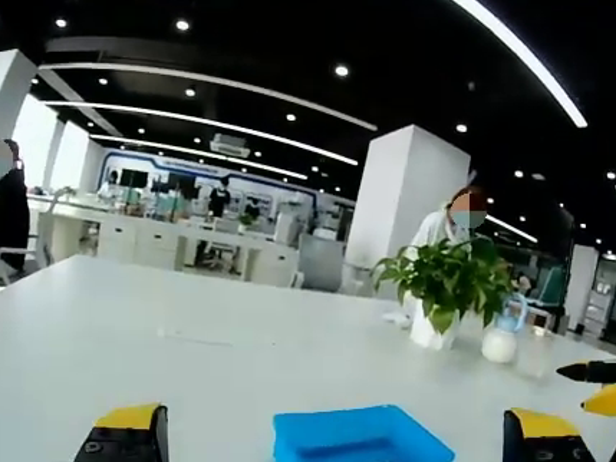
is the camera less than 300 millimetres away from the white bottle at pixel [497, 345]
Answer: no
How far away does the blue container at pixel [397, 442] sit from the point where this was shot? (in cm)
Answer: 30.1 centimetres
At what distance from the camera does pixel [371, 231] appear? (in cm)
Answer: 340.5 centimetres
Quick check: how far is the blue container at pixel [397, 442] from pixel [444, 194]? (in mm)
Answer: 3319 millimetres
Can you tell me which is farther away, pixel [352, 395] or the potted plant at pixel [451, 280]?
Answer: the potted plant at pixel [451, 280]
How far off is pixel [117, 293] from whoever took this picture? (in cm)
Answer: 66.1 centimetres
